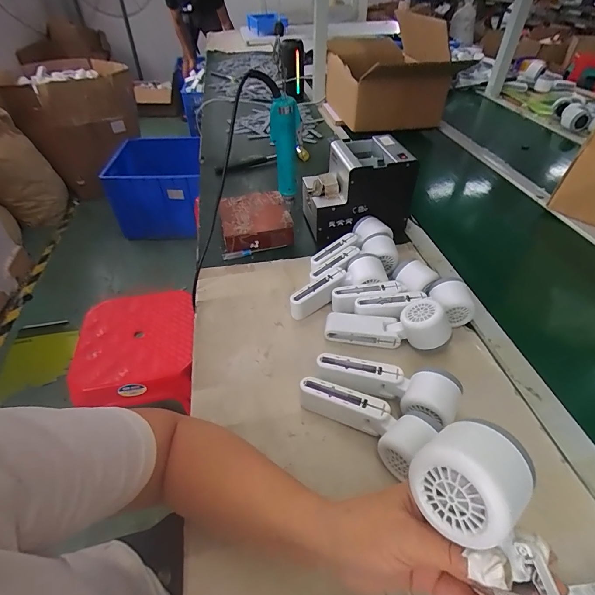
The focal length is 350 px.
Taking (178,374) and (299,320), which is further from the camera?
(178,374)

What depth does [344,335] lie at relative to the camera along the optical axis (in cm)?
49.7

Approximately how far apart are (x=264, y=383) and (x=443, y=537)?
0.281 m

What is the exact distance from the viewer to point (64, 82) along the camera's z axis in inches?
72.75

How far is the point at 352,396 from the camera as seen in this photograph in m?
0.399

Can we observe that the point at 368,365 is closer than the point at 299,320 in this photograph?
Yes

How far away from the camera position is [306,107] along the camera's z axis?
1.232 m

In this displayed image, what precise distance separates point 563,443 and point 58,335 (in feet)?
5.400

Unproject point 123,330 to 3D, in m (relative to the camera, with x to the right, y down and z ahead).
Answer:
(-0.433, 0.081, 0.874)

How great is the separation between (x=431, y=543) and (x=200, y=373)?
0.332 metres

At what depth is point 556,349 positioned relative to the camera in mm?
877

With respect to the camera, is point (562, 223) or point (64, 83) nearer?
point (562, 223)

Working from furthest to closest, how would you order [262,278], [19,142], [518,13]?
[19,142]
[518,13]
[262,278]

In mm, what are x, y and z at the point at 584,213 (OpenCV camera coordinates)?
(581, -169, 708)

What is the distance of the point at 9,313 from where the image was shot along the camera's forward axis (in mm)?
1496

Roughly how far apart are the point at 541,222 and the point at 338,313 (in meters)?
0.601

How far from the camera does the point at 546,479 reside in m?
0.366

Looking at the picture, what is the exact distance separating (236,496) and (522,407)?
34.7 cm

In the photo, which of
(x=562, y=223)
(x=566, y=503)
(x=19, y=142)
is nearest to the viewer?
(x=566, y=503)

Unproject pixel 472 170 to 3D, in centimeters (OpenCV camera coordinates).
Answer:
(79.4, -57.7, 158.7)

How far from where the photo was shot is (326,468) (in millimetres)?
377

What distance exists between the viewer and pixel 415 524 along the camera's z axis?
0.735 feet

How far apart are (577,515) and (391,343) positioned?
0.253m
